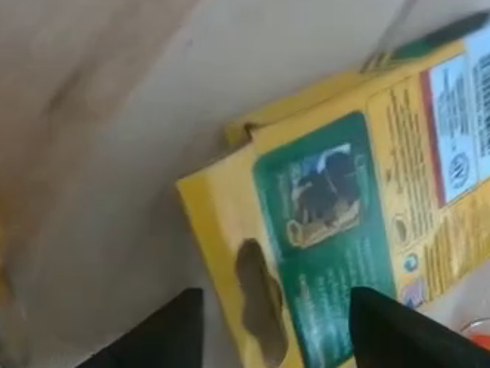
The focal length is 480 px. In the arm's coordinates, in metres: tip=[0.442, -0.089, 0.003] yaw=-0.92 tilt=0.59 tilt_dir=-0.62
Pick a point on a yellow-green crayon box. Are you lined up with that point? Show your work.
Yellow-green crayon box: pixel (362, 197)
Where the gripper would land: (283, 308)
Offset right in the picture ~ 0.022 m
Offset up in the picture ~ 0.024 m
Picture right, in the arm's axes = (cos(yaw), sin(yaw)) = (cos(-0.92), sin(-0.92)) = (0.606, -0.796)
Picture up, in the arm's axes = (-sin(yaw), cos(yaw)) = (0.796, 0.606)
Move = offset right * picture right + offset up * picture up = 0.022 * (0.606, -0.796) + 0.024 * (0.796, 0.606) = (0.032, -0.003) m
New position = tip + move = (0.442, -0.089) + (0.032, -0.003) = (0.474, -0.092) m
Distance to move = sqrt(0.032**2 + (-0.003)**2) = 0.032 m
Lined up (within 0.02 m)? 0.032 >= 0.02, so no
